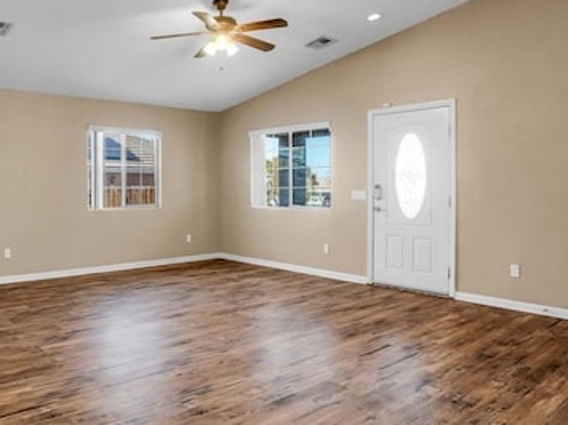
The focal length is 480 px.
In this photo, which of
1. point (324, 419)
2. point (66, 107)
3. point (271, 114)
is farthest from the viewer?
point (271, 114)

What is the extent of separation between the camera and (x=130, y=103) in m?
6.84

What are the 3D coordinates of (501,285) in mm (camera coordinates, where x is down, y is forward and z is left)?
(725, 5419, -2145)

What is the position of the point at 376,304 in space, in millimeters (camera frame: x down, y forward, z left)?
(948, 5318, -919)

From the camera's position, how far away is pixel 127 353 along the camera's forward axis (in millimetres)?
3447

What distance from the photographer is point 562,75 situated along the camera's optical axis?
500 centimetres

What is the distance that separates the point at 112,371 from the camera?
3.10 meters

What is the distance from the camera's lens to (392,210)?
6.13 meters

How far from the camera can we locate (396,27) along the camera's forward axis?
577cm

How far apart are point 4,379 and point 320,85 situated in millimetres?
5290

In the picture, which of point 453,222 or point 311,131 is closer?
point 453,222

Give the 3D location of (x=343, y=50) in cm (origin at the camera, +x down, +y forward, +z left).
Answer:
(-205, 619, -70)

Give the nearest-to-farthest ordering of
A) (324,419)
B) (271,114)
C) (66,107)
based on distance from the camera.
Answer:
(324,419) → (66,107) → (271,114)

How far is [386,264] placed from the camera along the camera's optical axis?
6.20 metres

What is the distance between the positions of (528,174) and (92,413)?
456cm

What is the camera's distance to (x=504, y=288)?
5.40m

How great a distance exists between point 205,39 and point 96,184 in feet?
9.10

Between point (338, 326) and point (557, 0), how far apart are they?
3.68 m

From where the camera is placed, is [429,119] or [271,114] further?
[271,114]

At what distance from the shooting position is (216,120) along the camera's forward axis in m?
8.12

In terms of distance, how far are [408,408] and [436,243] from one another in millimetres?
3192

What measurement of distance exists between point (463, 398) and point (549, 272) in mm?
2599

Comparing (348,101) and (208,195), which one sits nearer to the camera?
(348,101)
